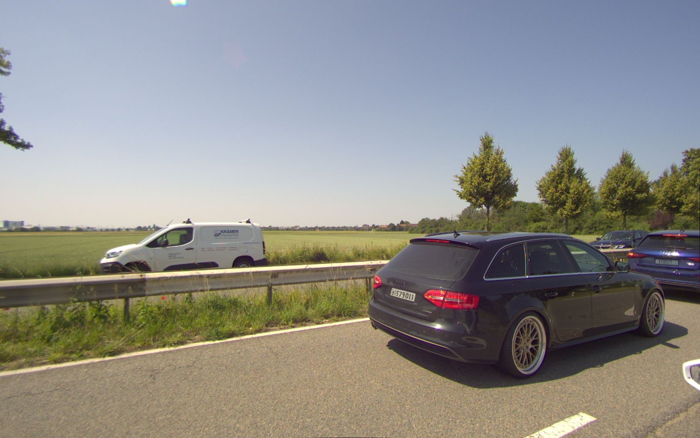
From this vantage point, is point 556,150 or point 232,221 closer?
point 232,221

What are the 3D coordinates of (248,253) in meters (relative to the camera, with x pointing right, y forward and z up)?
(-3.39, 11.67, -1.01)

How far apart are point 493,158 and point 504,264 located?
26.3m

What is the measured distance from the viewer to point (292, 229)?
1271 centimetres

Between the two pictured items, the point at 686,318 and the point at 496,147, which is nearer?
the point at 686,318

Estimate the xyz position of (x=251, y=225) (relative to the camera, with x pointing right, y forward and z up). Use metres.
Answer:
(-3.36, 11.95, -0.12)

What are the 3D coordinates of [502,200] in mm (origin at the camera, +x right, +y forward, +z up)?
(12196, 29235, 1654)

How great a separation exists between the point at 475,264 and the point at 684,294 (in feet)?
23.6

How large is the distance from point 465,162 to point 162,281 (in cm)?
2920

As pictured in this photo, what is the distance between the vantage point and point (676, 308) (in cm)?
637

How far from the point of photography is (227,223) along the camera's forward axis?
1155cm

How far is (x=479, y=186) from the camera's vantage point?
29.2 metres

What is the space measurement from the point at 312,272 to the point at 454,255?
306 centimetres

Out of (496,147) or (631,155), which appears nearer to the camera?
(496,147)

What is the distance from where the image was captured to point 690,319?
18.9ft

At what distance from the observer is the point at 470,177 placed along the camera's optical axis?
29395 mm

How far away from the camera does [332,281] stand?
665 cm

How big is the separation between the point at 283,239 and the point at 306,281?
6217mm

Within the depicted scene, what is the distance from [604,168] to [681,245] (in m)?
44.9

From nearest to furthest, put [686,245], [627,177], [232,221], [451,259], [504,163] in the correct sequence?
[451,259] < [686,245] < [232,221] < [504,163] < [627,177]

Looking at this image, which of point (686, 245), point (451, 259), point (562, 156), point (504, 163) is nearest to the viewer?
point (451, 259)

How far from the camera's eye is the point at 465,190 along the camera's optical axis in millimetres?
29547

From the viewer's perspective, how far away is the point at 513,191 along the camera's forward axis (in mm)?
29488
